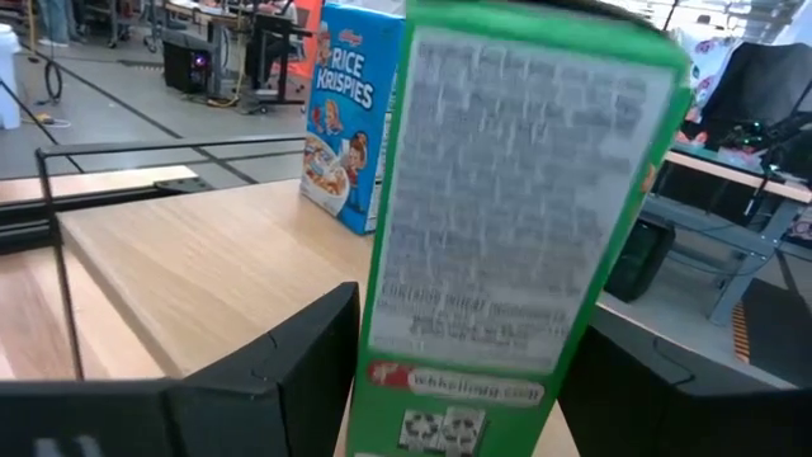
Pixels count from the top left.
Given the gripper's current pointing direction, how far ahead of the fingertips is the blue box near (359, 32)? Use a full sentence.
The along-axis distance from the fingertips to the blue box near (359, 32) works out to 151 millimeters.

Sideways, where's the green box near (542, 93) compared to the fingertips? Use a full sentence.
Lining my fingers up with the green box near (542, 93) takes a sideways move of 9 millimeters right.

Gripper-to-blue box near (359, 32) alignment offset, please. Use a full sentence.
In the wrist camera view, aligning the jaws with the blue box near (359, 32) takes a move of 39 millimeters left and 79 millimeters up.

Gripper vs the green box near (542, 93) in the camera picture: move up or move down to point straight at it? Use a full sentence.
For pointing at the green box near (542, 93), the required shift in the wrist image is up.

